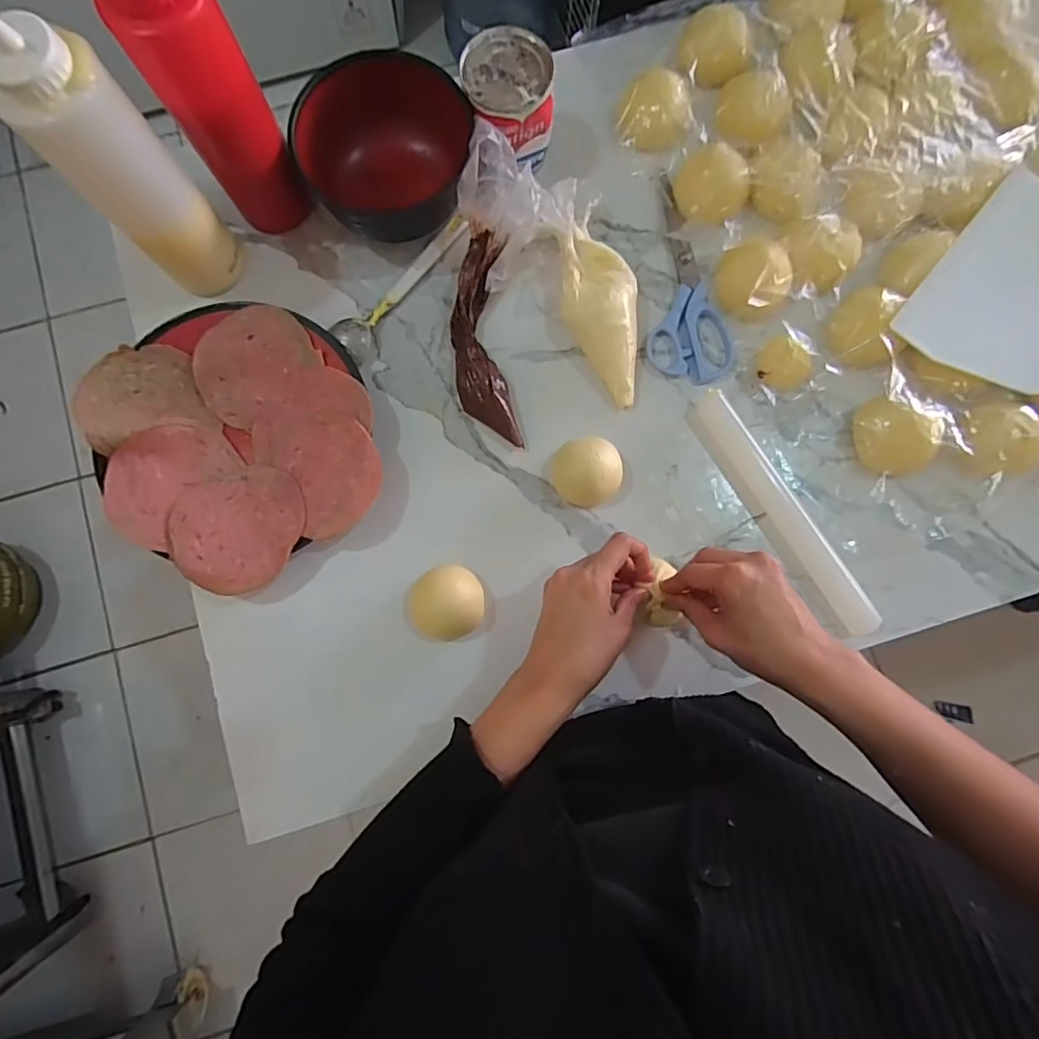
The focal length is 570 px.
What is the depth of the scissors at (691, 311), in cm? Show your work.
Edges: (659, 177), (732, 367)
Real size across the view ≈ 17.8 cm
Apparent size = √((732 − 659)² + (367 − 177)²) = 204 px
Depth = focal length × real size / apparent size = 570 × 17.8 / 204 = 49.7 cm
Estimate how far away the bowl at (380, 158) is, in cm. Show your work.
Edges: (383, 49), (383, 243)
Real size across the view ≈ 16.3 cm
Apparent size = 243 − 49 = 194 px
Depth = focal length × real size / apparent size = 570 × 16.3 / 194 = 47.9 cm
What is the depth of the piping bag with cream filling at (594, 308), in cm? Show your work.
Edges: (574, 179), (621, 409)
Real size across the view ≈ 19.3 cm
Apparent size = √((621 − 574)² + (409 − 179)²) = 235 px
Depth = focal length × real size / apparent size = 570 × 19.3 / 235 = 46.8 cm
